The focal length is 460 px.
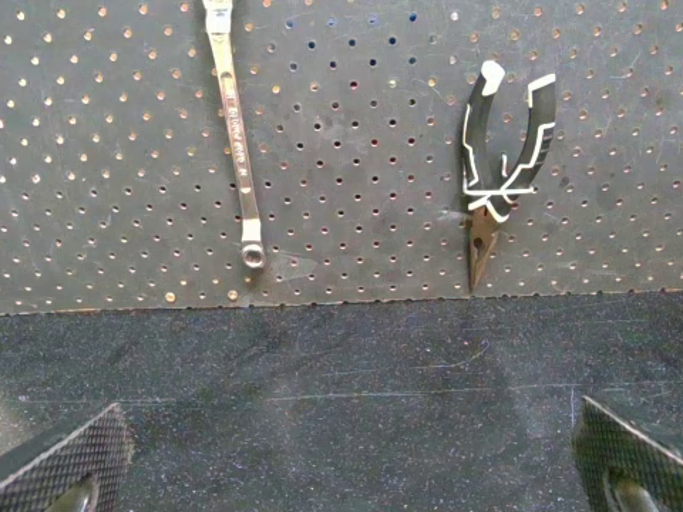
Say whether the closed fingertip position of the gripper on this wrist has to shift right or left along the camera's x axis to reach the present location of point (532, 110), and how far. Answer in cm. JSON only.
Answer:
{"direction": "right", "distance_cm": 11.5}

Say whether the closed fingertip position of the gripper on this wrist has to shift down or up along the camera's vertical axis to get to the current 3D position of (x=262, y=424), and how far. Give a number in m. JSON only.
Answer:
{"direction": "down", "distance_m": 0.066}

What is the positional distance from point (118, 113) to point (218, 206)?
0.091 meters

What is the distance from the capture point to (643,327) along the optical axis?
1.101 ft

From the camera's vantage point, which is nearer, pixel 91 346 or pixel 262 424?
pixel 262 424

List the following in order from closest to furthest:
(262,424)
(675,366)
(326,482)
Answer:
(326,482)
(262,424)
(675,366)

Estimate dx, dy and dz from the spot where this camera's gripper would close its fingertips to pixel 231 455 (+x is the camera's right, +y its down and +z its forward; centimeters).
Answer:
(-6.3, 7.8, 16.4)

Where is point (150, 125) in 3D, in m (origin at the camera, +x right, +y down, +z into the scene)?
(-0.131, -0.089, 0.315)

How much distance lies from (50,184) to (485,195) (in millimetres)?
311

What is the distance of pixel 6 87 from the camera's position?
0.304 meters

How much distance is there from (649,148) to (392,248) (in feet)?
0.630

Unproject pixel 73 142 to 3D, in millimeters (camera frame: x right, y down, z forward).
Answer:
(-188, -80, 321)

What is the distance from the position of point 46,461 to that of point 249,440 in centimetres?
20.7

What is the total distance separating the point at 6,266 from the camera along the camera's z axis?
36.6cm

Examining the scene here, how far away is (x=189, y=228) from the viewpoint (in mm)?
350

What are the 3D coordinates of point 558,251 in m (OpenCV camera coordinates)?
(0.167, -0.004, 0.356)

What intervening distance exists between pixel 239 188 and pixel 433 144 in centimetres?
14.0

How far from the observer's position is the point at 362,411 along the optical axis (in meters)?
0.283

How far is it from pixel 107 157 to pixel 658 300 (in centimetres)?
43.0

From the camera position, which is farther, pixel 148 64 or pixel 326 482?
pixel 148 64

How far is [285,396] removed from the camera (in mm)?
297

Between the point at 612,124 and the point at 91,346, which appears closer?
the point at 612,124

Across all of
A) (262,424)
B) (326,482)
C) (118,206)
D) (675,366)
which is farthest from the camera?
(118,206)

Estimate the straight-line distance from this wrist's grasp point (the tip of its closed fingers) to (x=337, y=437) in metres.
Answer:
0.186

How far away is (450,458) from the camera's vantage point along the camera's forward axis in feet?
0.831

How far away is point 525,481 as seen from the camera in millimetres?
239

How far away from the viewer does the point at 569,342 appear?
0.328m
